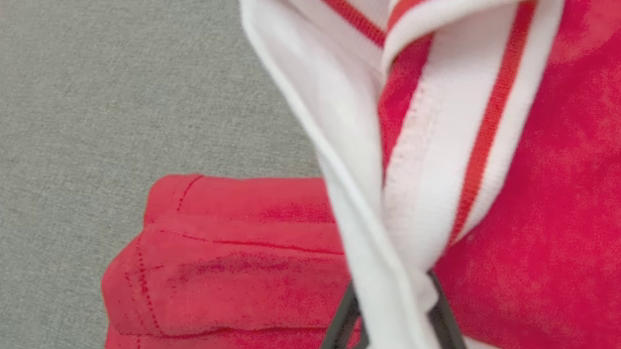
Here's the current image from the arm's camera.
Quick one: the surface at (218, 78) or the surface at (20, 19), which is farther out from the camera?
It's the surface at (20, 19).
distance from camera to the surface at (33, 116) in millimeters? No need to be exact.
Somewhere near 311 mm.
What's the range from the camera to the surface at (283, 319) in millimeters? No need to be exact.
142 mm, roughly.
Does the surface at (138, 84) lie farther from the camera than the surface at (78, 315)?
yes
distance from camera to the surface at (8, 223) in millimeters? No need to be exact.
Estimated at 275 mm.
